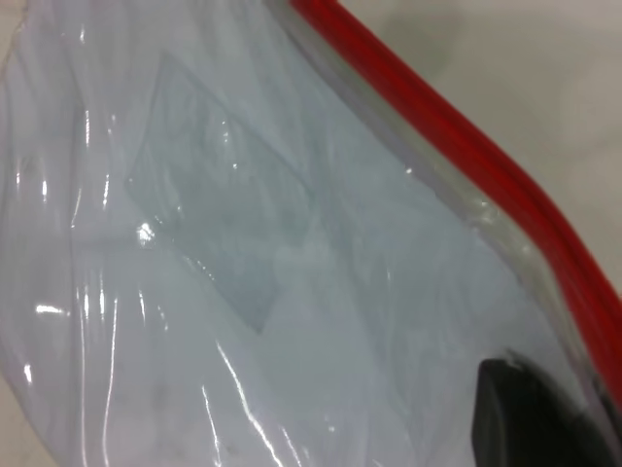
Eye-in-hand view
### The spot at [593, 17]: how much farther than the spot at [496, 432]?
5.3 inches

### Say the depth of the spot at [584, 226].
8.6 inches

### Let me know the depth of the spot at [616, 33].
9.2 inches

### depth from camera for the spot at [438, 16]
10.2 inches

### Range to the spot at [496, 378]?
4.4 inches

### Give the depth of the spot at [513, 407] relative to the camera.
4.0 inches

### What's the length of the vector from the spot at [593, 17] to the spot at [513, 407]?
7.7 inches

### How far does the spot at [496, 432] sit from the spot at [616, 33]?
7.6 inches

